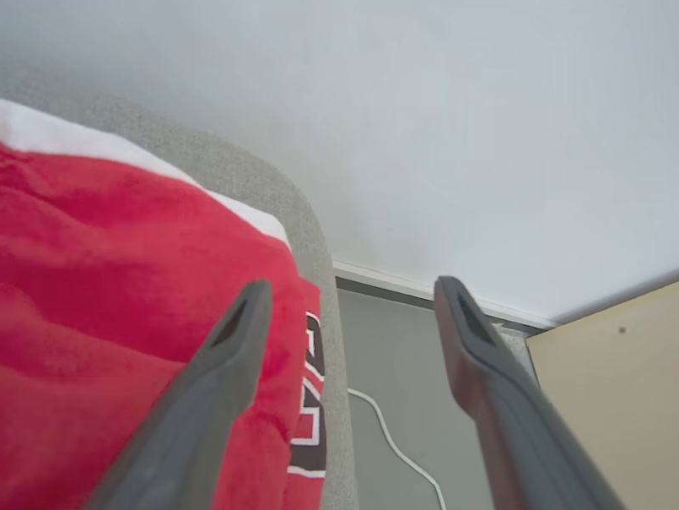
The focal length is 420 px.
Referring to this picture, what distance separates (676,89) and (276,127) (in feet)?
1.289

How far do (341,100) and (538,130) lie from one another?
0.204 metres

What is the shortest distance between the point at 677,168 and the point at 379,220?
0.365 m

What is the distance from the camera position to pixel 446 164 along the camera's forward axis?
450 millimetres

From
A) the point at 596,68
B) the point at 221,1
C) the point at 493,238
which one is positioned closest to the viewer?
the point at 221,1

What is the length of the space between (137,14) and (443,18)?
0.762 feet

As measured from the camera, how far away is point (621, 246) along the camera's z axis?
0.583 m

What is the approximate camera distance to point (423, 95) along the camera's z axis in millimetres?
384

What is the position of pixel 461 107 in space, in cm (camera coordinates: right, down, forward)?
(11.7, -14.0, 39.5)

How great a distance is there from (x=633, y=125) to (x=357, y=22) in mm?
308

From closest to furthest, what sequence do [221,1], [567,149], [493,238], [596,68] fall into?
1. [221,1]
2. [596,68]
3. [567,149]
4. [493,238]

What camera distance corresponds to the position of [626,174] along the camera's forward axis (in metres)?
0.469

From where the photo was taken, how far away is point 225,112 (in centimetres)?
39.4

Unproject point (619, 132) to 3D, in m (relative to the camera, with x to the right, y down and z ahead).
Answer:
(0.296, -0.130, 0.422)

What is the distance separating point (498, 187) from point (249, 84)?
0.962 feet

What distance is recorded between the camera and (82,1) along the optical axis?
1.040 ft

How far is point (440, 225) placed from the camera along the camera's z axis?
0.530 meters

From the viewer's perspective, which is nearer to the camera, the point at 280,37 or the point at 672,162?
the point at 280,37

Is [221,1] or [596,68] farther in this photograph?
[596,68]

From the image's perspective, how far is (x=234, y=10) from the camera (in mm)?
324

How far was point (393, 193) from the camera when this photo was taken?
0.484m

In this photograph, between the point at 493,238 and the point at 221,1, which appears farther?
the point at 493,238

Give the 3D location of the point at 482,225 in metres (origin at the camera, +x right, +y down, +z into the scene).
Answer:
(0.188, -0.039, 0.534)
